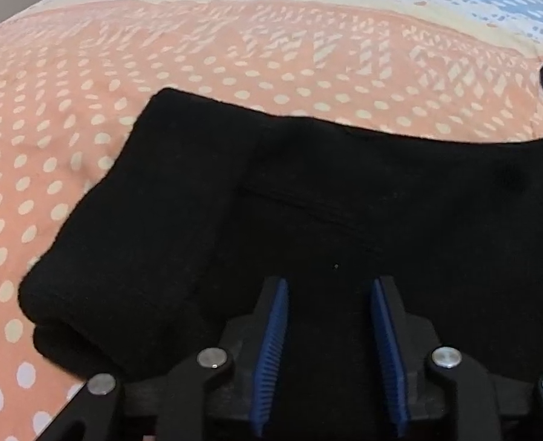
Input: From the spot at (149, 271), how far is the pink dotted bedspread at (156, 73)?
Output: approximately 157 mm
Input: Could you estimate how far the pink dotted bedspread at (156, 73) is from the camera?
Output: approximately 215 mm
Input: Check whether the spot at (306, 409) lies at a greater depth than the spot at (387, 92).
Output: nope
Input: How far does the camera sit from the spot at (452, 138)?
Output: approximately 179 mm
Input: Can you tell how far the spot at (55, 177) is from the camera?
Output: approximately 153 mm
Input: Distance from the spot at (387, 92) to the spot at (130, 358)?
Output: approximately 196 mm
